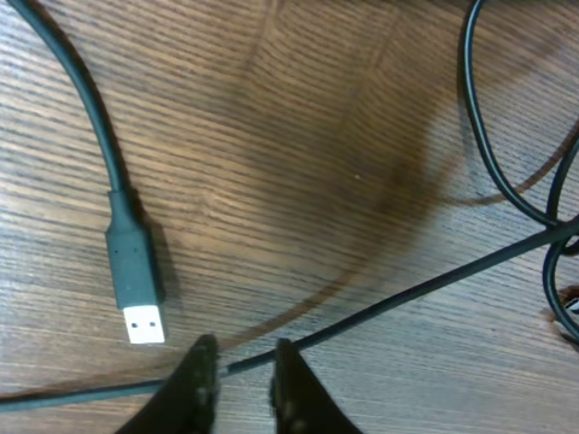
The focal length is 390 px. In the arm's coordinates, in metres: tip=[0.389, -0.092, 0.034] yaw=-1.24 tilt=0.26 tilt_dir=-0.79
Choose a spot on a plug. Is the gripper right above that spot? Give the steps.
Plug: pixel (127, 236)
Going straight down, the gripper lands at: (217, 271)
Error right in the picture ≈ -0.029 m
Error up in the picture ≈ 0.018 m
Picture right, in the arm's axes = (cos(yaw), sin(yaw)) = (cos(-1.24), sin(-1.24)) = (0.325, -0.946)
Picture up, in the arm's axes = (-sin(yaw), cos(yaw)) = (0.946, 0.325)
Move = error right · picture right + error up · picture up = -0.029 · (0.325, -0.946) + 0.018 · (0.946, 0.325) = (0.008, 0.033) m
Target = tip + move = (0.389, -0.092) + (0.008, 0.033) = (0.397, -0.059) m
Distance to move = √(0.008² + 0.033²) = 0.034 m
Lined up (within 0.02 m)? 0.034 ≥ 0.02, so no
